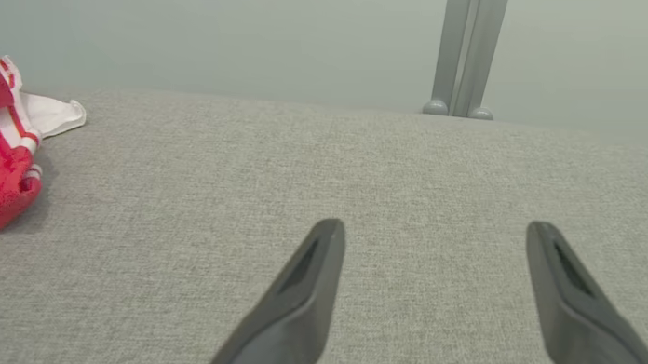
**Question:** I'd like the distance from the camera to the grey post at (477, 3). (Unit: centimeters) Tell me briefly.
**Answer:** The grey post at (477, 3) sits 60.9 centimetres from the camera.

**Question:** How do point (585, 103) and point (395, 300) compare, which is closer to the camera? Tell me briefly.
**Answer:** Weighing point (585, 103) against point (395, 300) for camera distance, the nearer is point (395, 300).

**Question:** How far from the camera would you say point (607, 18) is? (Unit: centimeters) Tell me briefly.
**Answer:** The depth of point (607, 18) is 59.0 centimetres.

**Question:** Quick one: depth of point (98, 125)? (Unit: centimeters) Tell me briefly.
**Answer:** The depth of point (98, 125) is 33.4 centimetres.

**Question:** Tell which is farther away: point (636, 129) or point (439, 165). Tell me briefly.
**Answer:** Of point (636, 129) and point (439, 165), the more remote from the camera is point (636, 129).

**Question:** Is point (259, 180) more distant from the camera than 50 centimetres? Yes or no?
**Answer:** no

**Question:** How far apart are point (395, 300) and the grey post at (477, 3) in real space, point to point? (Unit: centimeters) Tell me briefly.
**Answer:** The distance from point (395, 300) to the grey post at (477, 3) is 53.6 centimetres.

